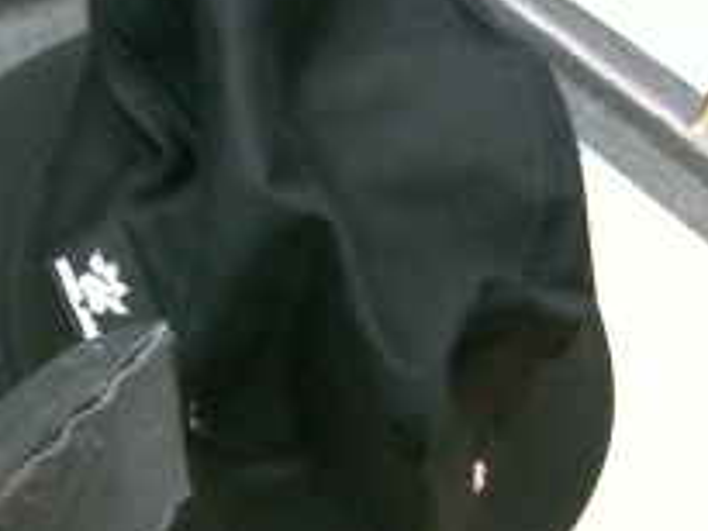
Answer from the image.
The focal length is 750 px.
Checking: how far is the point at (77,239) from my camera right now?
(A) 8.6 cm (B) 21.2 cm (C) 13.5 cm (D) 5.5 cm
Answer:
B
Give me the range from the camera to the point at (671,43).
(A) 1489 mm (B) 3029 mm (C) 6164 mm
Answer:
A
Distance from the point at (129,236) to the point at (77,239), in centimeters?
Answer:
1.8 cm.
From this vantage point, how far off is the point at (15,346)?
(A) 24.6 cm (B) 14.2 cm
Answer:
A
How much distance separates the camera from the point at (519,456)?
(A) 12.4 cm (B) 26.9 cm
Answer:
B
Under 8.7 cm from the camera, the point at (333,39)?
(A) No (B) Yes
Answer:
A
